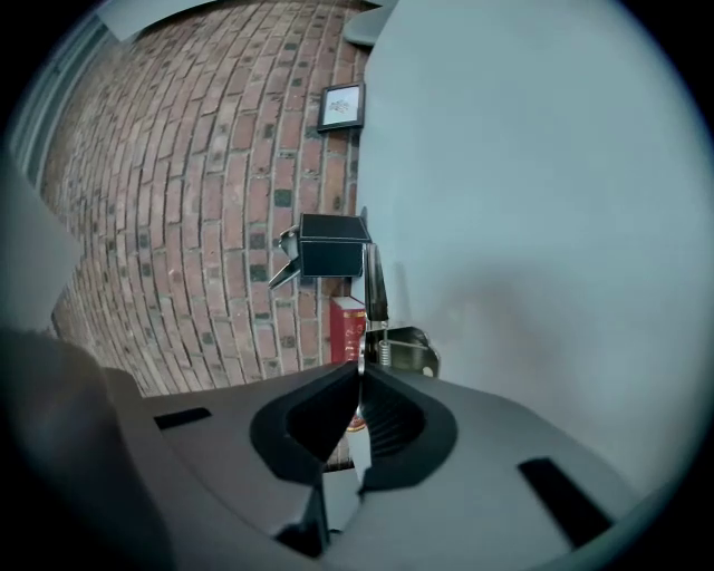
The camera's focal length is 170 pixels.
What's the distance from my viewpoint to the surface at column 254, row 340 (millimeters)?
The surface at column 254, row 340 sits about 392 millimeters away.

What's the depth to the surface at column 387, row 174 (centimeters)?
That's 20.9 centimeters.

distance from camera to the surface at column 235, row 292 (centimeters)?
The camera is 35.3 centimeters from the surface at column 235, row 292.

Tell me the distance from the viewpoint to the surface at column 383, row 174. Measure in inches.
Around 8.8 inches.

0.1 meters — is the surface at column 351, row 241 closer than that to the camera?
Nope.

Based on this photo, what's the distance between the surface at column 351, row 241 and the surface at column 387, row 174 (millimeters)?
~112 millimeters

